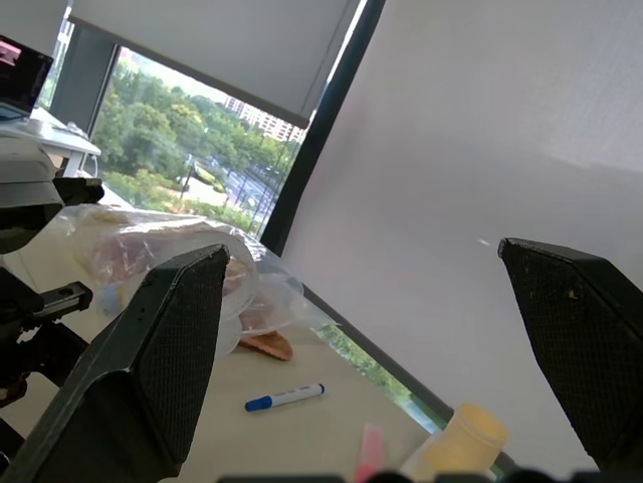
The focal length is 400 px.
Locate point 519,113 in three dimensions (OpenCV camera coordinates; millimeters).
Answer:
(331, -207, 642)

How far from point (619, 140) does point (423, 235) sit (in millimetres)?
314

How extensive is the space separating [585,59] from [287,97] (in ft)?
2.027

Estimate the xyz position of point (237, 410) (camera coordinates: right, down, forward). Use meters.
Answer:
(-0.085, 0.183, 0.426)

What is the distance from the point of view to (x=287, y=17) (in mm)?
999

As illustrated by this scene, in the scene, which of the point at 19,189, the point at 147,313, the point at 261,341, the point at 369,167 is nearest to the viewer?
the point at 147,313

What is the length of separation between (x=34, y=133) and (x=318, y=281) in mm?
925

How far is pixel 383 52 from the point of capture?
0.822m

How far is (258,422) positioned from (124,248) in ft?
0.990

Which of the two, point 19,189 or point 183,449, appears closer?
point 183,449

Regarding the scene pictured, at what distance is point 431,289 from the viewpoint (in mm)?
692

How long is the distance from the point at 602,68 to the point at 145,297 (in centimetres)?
72.6

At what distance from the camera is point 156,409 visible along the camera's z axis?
0.211 feet

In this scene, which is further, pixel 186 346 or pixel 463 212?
pixel 463 212

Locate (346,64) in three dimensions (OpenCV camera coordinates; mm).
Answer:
(64, -385, 869)

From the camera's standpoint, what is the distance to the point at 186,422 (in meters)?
0.074

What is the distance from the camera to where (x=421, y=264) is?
0.710 metres

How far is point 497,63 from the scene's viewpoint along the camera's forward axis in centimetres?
67.5

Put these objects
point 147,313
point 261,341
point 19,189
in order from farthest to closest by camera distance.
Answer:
1. point 261,341
2. point 19,189
3. point 147,313

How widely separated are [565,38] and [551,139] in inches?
6.32

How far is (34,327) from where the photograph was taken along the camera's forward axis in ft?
0.623

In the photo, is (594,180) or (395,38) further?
(395,38)

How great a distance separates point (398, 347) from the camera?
715mm
